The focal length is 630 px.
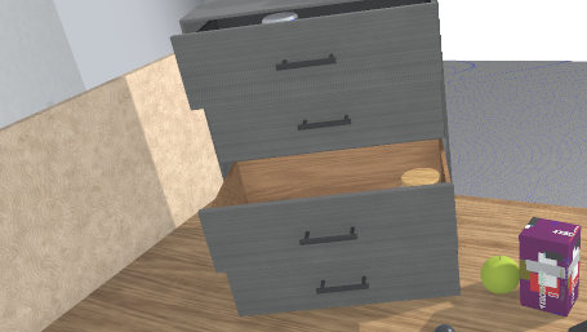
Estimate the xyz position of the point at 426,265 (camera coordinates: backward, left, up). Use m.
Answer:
(-1.183, -0.254, -0.191)

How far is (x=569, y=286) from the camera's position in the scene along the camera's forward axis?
1.072 meters

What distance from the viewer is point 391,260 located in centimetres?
118.8

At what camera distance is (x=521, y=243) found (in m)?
1.087

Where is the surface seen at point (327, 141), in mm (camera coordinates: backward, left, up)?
(-1255, -66, 49)

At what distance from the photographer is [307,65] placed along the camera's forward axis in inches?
42.35

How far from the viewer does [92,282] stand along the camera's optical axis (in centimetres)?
150.5

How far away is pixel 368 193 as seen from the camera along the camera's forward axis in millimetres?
1084

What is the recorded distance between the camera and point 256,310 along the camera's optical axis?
50.39 inches

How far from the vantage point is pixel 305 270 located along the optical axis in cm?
122.3

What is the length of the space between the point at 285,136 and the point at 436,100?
0.304m

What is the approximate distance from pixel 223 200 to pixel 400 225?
36.4cm

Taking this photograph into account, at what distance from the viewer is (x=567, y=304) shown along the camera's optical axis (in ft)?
3.535

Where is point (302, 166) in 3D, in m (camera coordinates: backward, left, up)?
(-1.370, -0.020, 0.000)
